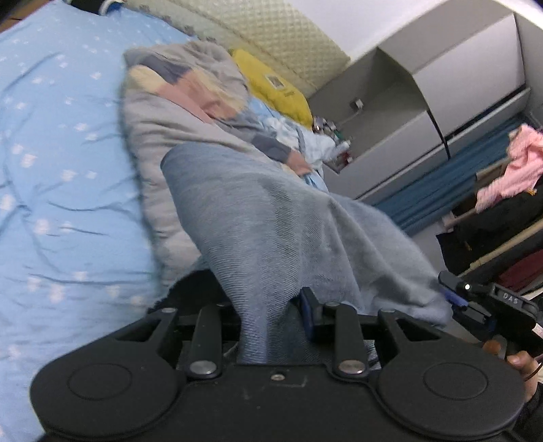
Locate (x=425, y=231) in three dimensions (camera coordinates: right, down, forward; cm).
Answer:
(126.3, -1.8, 192.8)

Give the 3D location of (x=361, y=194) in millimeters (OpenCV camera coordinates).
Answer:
(614, -293, 1793)

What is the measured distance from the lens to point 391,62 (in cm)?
123.6

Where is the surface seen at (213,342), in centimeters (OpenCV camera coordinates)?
(-2.1, 3.5, 7.4)

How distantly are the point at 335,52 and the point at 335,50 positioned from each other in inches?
0.48

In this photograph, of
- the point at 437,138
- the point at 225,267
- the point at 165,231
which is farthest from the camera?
the point at 437,138

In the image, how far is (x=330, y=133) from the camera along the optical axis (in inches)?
65.62

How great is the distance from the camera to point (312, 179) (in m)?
1.020

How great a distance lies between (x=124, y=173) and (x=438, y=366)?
1.876 feet

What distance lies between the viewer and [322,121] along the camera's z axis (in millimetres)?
1664

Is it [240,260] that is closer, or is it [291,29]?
[240,260]

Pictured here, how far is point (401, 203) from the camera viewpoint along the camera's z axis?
5.953ft

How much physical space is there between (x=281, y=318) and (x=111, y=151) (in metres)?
0.545

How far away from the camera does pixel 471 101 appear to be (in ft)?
3.608

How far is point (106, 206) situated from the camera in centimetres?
39.3

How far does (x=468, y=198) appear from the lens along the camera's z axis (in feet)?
5.036

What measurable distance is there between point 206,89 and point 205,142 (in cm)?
28.7

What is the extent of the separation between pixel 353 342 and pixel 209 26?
1.562 metres

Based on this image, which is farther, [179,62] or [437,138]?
[437,138]

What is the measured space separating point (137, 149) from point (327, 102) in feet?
4.919

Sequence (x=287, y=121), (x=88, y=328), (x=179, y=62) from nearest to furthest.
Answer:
(x=88, y=328), (x=179, y=62), (x=287, y=121)

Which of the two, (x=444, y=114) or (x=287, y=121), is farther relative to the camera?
(x=444, y=114)

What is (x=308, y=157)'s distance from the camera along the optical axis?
1008mm
